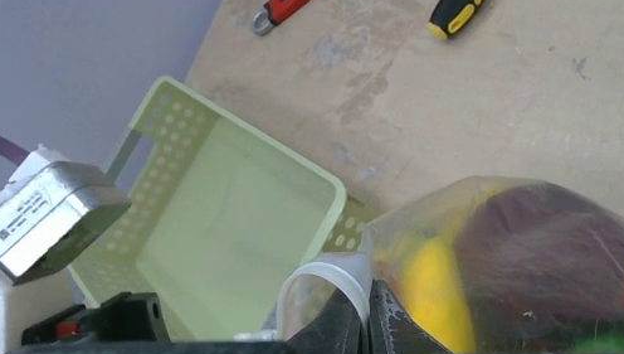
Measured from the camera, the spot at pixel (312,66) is 56.2 cm away.
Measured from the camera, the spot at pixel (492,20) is 44.2 cm away.
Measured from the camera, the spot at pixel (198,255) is 57.6 cm away.
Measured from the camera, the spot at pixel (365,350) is 10.0 cm away.
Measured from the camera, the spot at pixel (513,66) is 41.6 cm away.
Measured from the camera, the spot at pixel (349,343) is 9.5 cm away.
